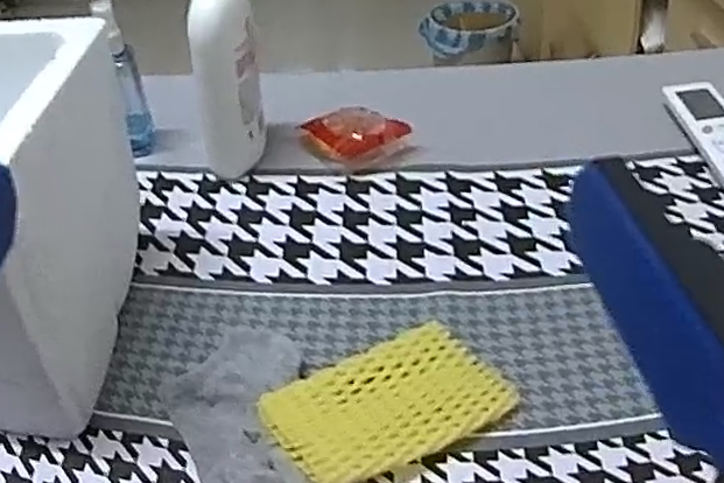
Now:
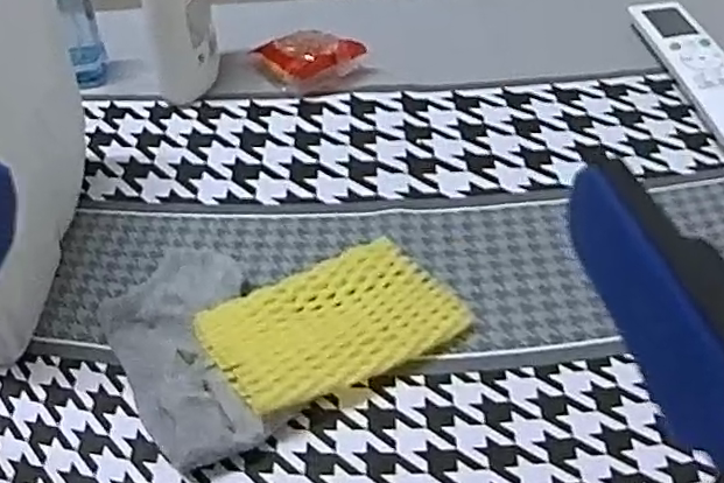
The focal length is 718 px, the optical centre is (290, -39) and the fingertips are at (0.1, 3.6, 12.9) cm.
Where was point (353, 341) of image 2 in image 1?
[410, 421]
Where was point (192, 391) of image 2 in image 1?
[258, 470]
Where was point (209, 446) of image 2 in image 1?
out of view
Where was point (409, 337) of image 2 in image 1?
[461, 418]
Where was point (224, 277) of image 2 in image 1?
[283, 357]
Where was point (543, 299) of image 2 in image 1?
[583, 379]
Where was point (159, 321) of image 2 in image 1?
[220, 400]
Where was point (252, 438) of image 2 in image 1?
out of view
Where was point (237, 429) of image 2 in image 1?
out of view
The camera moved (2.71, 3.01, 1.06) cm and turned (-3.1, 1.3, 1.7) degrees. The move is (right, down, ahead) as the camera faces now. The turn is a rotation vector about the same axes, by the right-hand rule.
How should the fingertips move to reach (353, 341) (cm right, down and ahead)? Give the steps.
Match in image 1: (410, 421)
Lens distortion: too large to triangulate
Estimated depth ≈ 27.8 cm
Right of the camera ≈ 2.7 cm
Down from the camera ≈ 16.4 cm
Offset = (right, down, depth) - fingertips = (2.7, 16.4, 27.8) - (0.1, 3.6, 12.9) = (2.6, 12.8, 14.9) cm
Between the fingers? no
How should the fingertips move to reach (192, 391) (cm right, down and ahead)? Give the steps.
Match in image 1: (258, 470)
Lens distortion: too large to triangulate
Estimated depth ≈ 25.2 cm
Right of the camera ≈ -4.0 cm
Down from the camera ≈ 17.5 cm
Offset = (right, down, depth) - fingertips = (-4.0, 17.5, 25.2) - (0.1, 3.6, 12.9) = (-4.1, 13.9, 12.3) cm
Between the fingers? no
